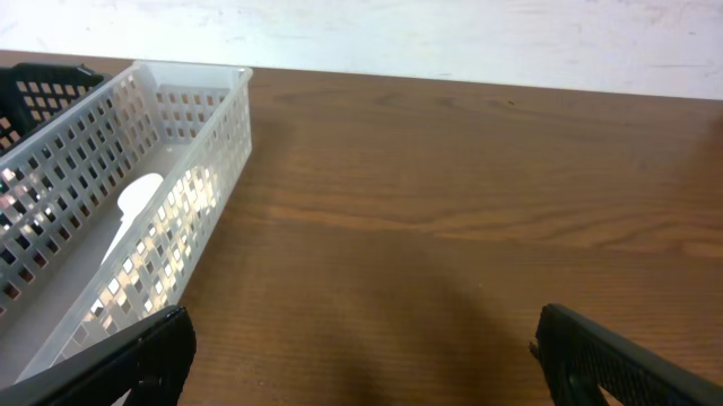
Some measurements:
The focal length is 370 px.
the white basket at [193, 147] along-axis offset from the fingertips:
176 millimetres
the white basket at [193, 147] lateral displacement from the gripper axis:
left: 116 millimetres
